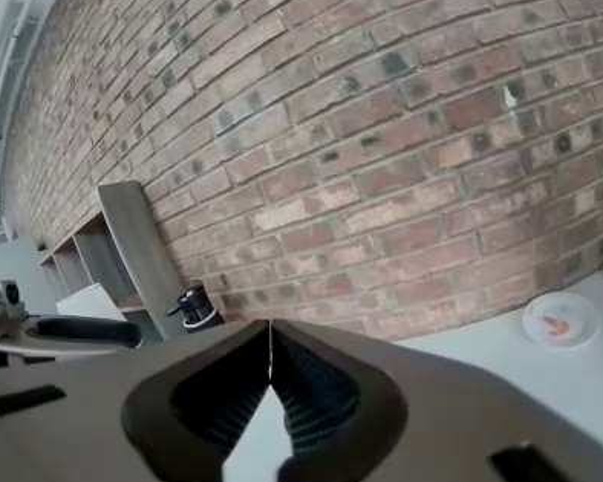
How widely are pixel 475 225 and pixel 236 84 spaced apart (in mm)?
527

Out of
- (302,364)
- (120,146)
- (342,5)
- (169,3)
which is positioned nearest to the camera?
(302,364)

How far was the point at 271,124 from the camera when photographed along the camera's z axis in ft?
1.319

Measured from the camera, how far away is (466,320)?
17.29 inches

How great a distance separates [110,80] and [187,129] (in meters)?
0.383

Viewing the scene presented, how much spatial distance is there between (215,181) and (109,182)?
45.7 centimetres

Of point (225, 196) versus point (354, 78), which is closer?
point (354, 78)

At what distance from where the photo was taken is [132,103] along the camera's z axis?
1.523ft

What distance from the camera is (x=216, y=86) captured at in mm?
398

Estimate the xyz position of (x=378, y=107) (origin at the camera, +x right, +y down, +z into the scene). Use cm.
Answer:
(13.6, -21.9, 34.7)

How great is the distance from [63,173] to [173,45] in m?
0.832

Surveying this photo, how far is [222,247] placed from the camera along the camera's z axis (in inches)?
21.12

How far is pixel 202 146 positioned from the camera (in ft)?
1.498

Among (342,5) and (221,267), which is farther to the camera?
(221,267)

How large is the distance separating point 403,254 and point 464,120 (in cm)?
25.8

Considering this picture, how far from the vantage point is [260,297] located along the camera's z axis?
557 millimetres

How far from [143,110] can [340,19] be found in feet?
1.725

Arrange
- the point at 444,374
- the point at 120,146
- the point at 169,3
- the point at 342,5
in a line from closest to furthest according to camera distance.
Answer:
the point at 444,374, the point at 342,5, the point at 169,3, the point at 120,146

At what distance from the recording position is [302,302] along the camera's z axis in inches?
20.75

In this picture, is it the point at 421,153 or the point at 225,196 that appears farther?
the point at 225,196

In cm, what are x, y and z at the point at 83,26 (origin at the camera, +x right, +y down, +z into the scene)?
(-79.1, -77.7, 40.3)

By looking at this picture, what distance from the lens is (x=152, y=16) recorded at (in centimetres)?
35.7

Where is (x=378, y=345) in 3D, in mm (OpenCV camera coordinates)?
(31, 41, 89)
